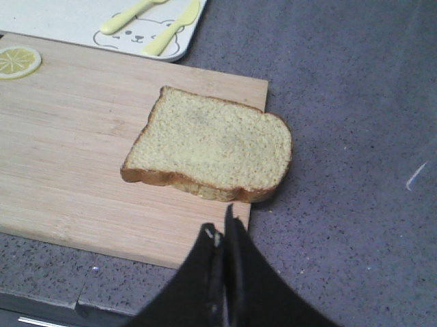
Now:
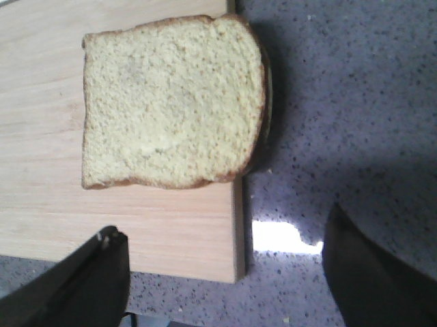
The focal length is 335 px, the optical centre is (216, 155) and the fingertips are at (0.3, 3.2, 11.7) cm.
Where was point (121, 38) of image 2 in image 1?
[195, 97]
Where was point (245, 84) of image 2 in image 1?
[280, 148]
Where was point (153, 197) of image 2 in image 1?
[177, 198]
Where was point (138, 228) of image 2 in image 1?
[155, 219]
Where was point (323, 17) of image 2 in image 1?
[313, 144]
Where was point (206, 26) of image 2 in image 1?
[259, 114]
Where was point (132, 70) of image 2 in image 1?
[198, 115]
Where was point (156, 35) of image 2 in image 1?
[222, 105]
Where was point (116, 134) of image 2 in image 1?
[171, 144]
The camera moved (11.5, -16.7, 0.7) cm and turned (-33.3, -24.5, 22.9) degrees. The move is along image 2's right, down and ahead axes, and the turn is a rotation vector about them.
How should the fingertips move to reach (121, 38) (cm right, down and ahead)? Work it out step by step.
Same point in image 1: (195, 97)
Lens distortion: small
With the camera's turn undone = (195, 97) rotated by (33.3, 24.5, -22.9) degrees = (280, -183)
Shift in y = -183 - 38 = -221 px
Pixels from centre = -183 - 155 = -338 px
Depth = (focal length * move down - pixels from centre * move ahead) / shift = (335 * (-16.7) - (-338) * 0.7) / (-221) = (-5594.5 - (-236.6)) / (-221) = -5357.9 / (-221) = 24.2 cm
Right of the camera = (x - centre x) * depth / focal length = (121 - 216) * 24.2 / 335 = -6.9 cm
Down from the camera = (y - centre y) * depth / focal length = (38 - 155) * 24.2 / 335 = -8.5 cm
From the fingertips = (right, down, depth) - fingertips = (-6.9, -8.5, 24.2) - (0.3, 3.2, 11.7) = (-7.2, -11.7, 12.5) cm
If I closed now, would that point be between the fingertips? no
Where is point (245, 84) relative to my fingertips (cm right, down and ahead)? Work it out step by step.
Same point in image 1: (280, 148)
Lens distortion: small
With the camera's turn undone = (280, 148) rotated by (33.3, 24.5, -22.9) degrees = (433, -184)
Shift in y = -184 - 84 = -268 px
Pixels from centre = -184 - 155 = -339 px
Depth = (focal length * move down - pixels from centre * move ahead) / shift = (335 * (-16.7) - (-339) * 0.7) / (-268) = (-5594.5 - (-237.3)) / (-268) = -5357.2 / (-268) = 20.0 cm
Right of the camera = (x - centre x) * depth / focal length = (245 - 216) * 20.0 / 335 = 1.7 cm
Down from the camera = (y - centre y) * depth / focal length = (84 - 155) * 20.0 / 335 = -4.2 cm
From the fingertips = (right, down, depth) - fingertips = (1.7, -4.2, 20.0) - (0.3, 3.2, 11.7) = (1.4, -7.4, 8.3) cm
If I closed now, would that point be between the fingertips? no
